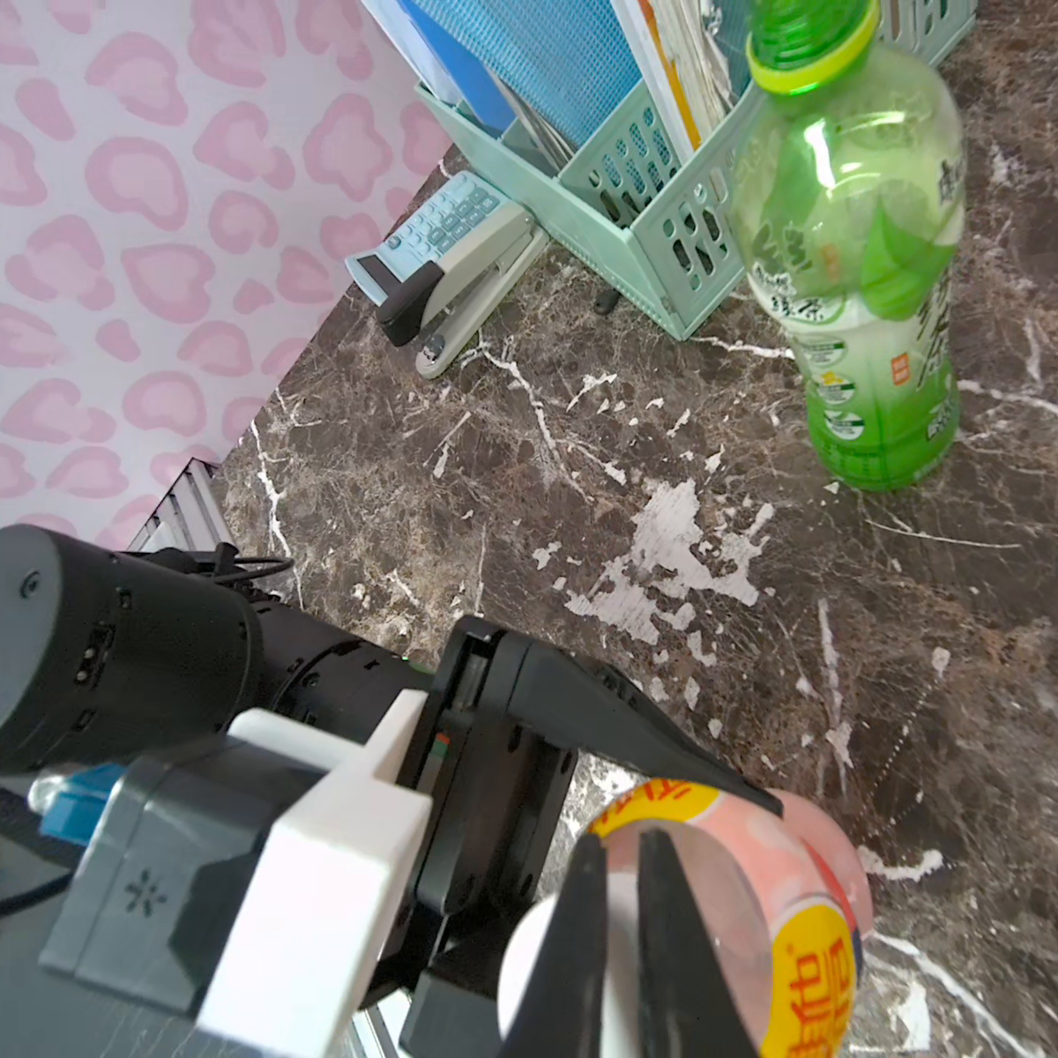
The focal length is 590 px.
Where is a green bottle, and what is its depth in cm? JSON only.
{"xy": [849, 167], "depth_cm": 15.5}
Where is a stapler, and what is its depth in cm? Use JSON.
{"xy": [438, 277], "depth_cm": 46.7}
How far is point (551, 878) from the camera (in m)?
0.323
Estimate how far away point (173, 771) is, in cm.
9.5
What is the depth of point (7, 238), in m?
0.491
